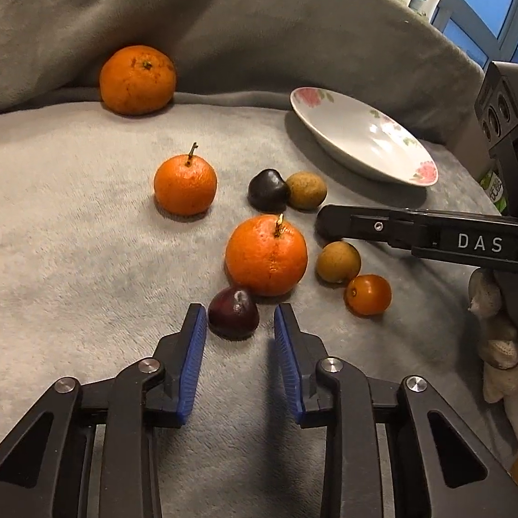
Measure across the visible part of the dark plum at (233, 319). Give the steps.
Actual size ≈ 2.4 cm
Endpoints: (233, 287), (233, 340)
Size in pixels = 340 - 287 = 53 px
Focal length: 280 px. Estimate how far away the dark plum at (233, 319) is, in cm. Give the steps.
Distance = focal length × actual size / size in pixels = 280 × 2.4 / 53 = 12.7 cm
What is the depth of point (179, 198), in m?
0.151
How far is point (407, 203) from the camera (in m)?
0.242
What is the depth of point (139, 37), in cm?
20.1
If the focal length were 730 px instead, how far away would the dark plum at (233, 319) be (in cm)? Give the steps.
Distance = focal length × actual size / size in pixels = 730 × 2.4 / 53 = 33.1 cm
